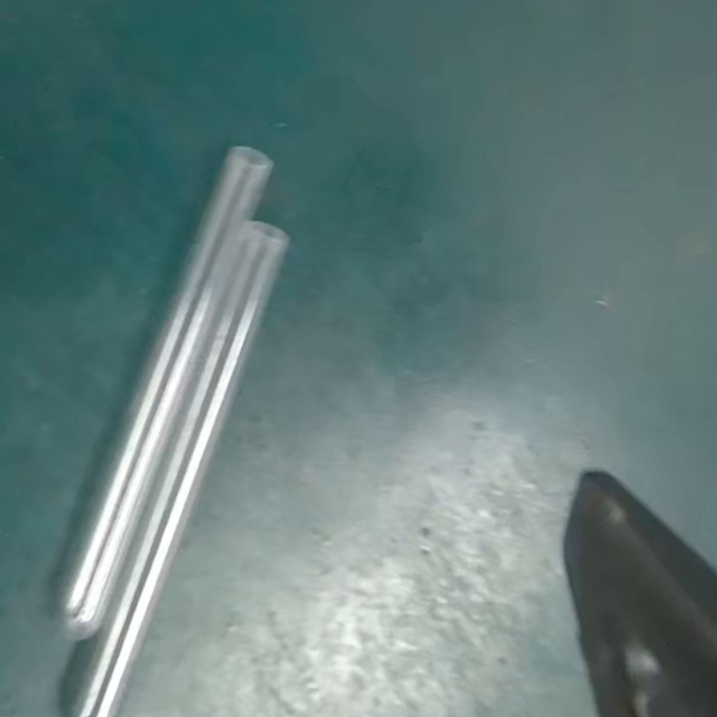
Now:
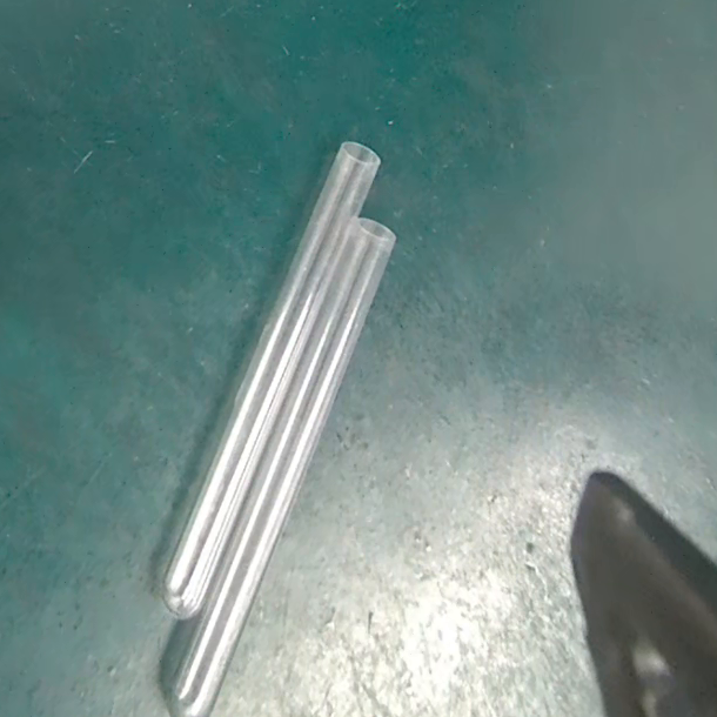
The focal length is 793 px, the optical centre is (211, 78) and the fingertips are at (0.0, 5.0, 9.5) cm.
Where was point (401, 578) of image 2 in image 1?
[301, 575]
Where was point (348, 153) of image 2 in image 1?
[239, 157]
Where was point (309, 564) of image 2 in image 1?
[209, 570]
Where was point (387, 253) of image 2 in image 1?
[280, 254]
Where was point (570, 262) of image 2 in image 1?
[455, 253]
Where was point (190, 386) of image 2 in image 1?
[85, 402]
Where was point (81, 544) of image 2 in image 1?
out of view
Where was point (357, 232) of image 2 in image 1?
[250, 235]
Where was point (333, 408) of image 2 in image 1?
[231, 412]
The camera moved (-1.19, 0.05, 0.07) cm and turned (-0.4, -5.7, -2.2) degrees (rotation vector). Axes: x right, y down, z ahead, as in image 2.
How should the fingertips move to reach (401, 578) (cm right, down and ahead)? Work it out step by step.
Match in image 1: (301, 575)
Lens distortion: small
Without the rotation = (301, 575) rotated by (0.4, 5.7, 2.2) degrees = (362, 579)
Disparity in x = 362 - 401 = -39 px
Pixels from centre = 362 - 211 = 151 px
Depth = (focal length × move right - pixels from centre × move ahead) / disparity = (793 × (-1.19) - 151 × 0.07) / (-39) = (-943.67 - 10.57) / (-39) = -954.24 / (-39) = 24.5 cm
Right of the camera ≈ 5.9 cm
Down from the camera ≈ 14.5 cm
From the fingertips = (right, down, depth) - fingertips = (5.9, 14.5, 24.5) - (0.0, 5.0, 9.5) = (5.9, 9.5, 15.0) cm
Between the fingers? no
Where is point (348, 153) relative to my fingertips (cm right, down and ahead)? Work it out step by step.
Match in image 1: (239, 157)
Lens distortion: small
Without the rotation = (239, 157) rotated by (0.4, 5.7, 2.2) degrees = (315, 155)
Disparity in x = 315 - 348 = -33 px
Pixels from centre = 315 - 211 = 104 px
Depth = (focal length × move right - pixels from centre × move ahead) / disparity = (793 × (-1.19) - 104 × 0.07) / (-33) = (-943.67 - 7.28) / (-33) = -950.95 / (-33) = 28.8 cm
Right of the camera = (x - centre x) × depth / focal length = (348 - 211) × 28.8 / 793 = 5.0 cm
Down from the camera = (y - centre y) × depth / focal length = (153 - 78) × 28.8 / 793 = 2.7 cm
From the fingertips = (right, down, depth) - fingertips = (5.0, 2.7, 28.8) - (0.0, 5.0, 9.5) = (5.0, -2.3, 19.3) cm
Between the fingers? no
